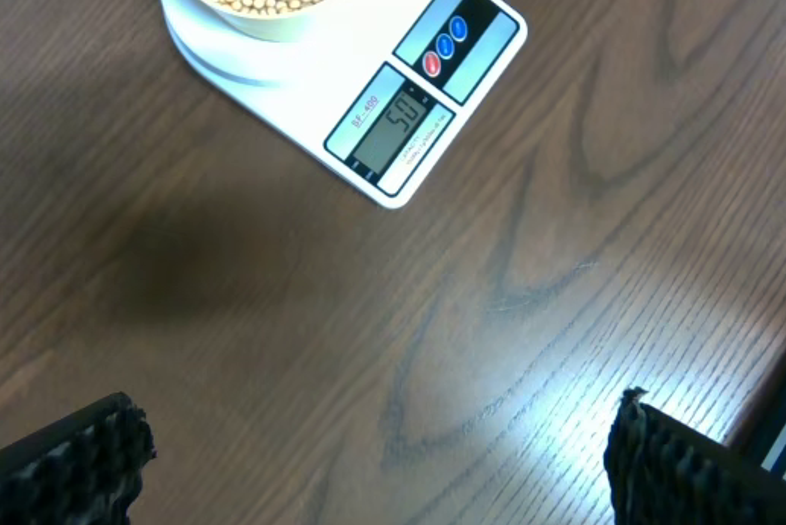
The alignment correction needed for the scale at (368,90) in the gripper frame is 8 millimeters left and 30 millimeters up.
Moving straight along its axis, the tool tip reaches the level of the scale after 249 millimeters.
